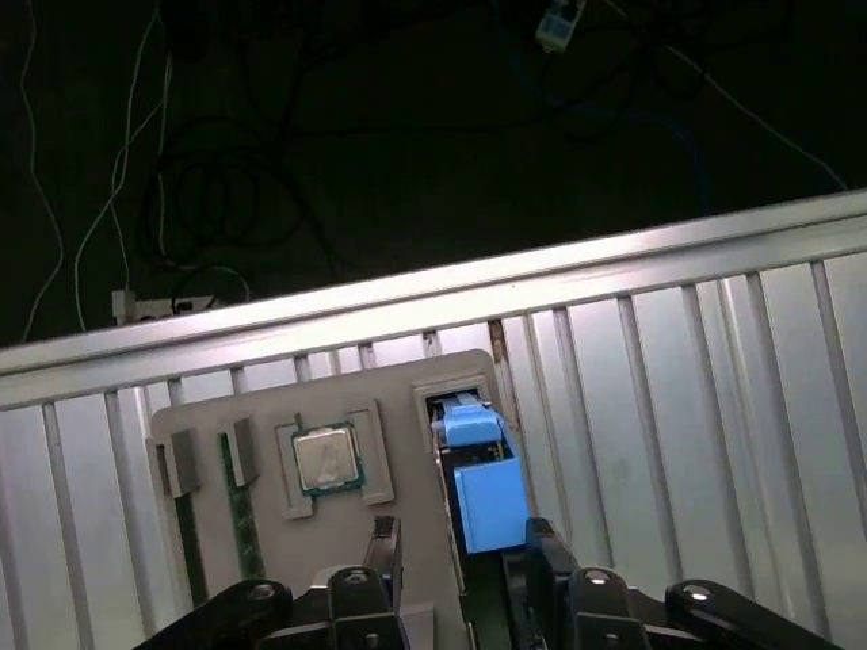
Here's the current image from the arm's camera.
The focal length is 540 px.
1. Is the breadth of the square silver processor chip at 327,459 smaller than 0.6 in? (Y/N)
N
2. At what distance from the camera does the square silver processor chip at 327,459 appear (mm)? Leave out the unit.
301
